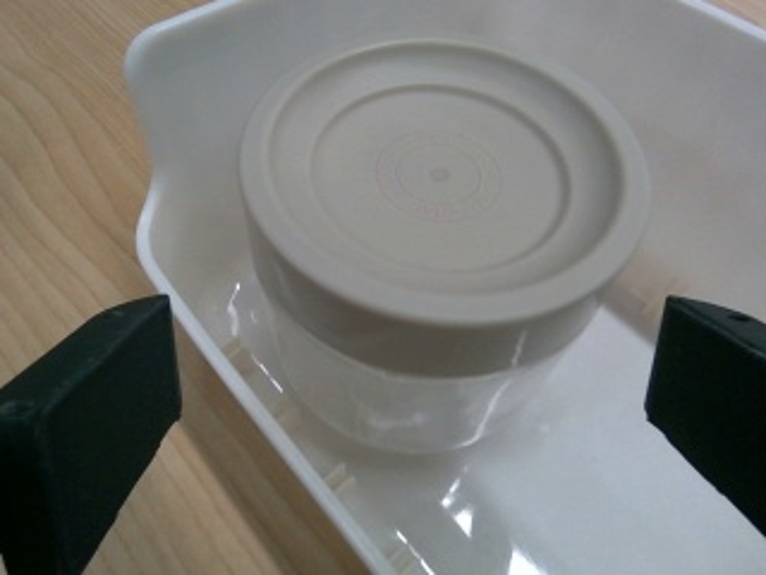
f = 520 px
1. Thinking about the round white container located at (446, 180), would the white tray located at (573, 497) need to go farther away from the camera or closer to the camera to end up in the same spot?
Closer.
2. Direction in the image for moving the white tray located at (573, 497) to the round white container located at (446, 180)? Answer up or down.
Up.
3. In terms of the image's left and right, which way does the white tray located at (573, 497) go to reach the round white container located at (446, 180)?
Left.
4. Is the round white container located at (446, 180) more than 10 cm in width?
No.
